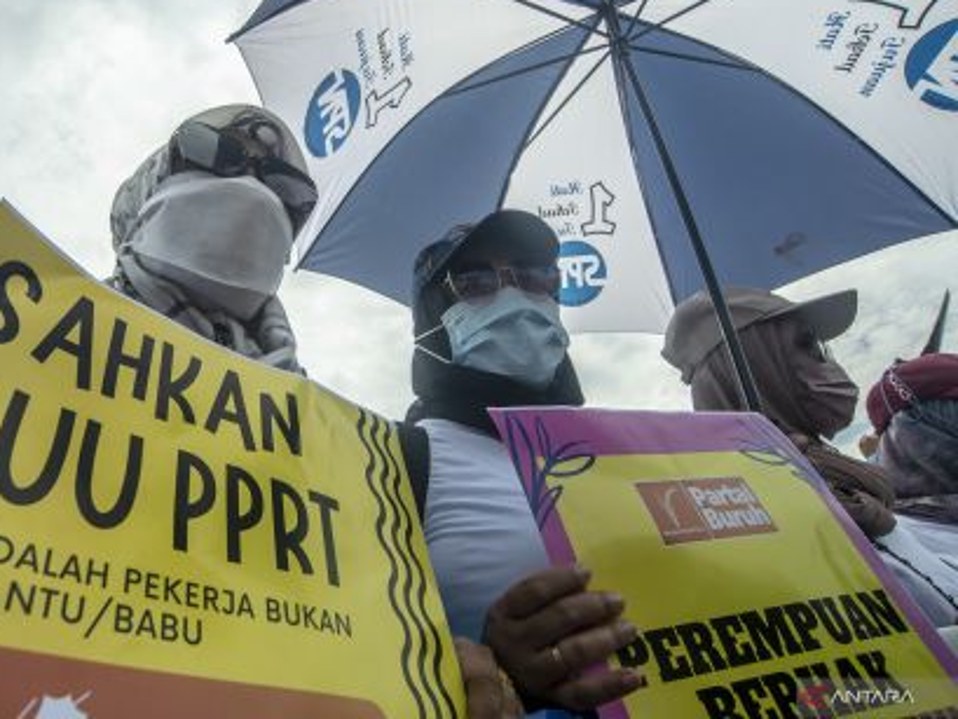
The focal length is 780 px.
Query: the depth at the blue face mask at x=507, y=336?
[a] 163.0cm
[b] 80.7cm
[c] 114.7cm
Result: [b] 80.7cm
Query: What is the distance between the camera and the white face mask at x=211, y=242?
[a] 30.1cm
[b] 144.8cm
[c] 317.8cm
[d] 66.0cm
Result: [d] 66.0cm
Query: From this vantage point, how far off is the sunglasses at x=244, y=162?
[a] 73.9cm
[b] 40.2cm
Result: [a] 73.9cm
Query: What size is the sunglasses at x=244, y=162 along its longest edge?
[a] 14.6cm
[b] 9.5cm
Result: [a] 14.6cm
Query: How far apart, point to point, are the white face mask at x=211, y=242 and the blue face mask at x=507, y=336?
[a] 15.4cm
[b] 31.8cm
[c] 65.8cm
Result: [b] 31.8cm
